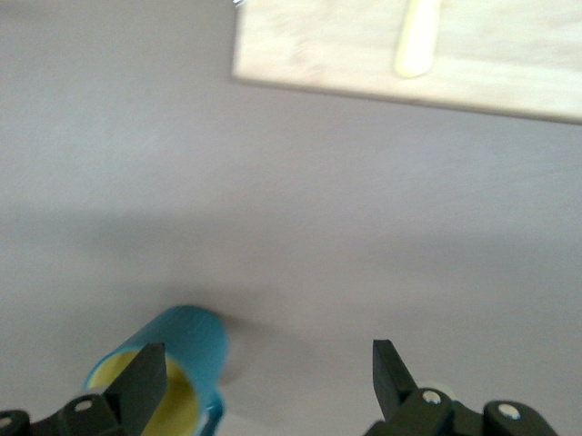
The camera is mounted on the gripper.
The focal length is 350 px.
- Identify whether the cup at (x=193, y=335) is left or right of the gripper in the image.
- Left.
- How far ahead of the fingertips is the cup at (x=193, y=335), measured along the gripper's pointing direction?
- Approx. 4.4 in.
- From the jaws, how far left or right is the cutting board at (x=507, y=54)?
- Right: 7.6 in.
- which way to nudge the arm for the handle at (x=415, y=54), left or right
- Right.
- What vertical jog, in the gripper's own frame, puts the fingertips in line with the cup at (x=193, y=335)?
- Down: 1.8 in.
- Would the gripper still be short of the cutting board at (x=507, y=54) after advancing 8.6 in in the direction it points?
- No.
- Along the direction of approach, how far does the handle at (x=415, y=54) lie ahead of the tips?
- Approx. 5.6 in.
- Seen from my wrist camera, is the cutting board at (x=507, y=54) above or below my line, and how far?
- Up: 7.2 in.
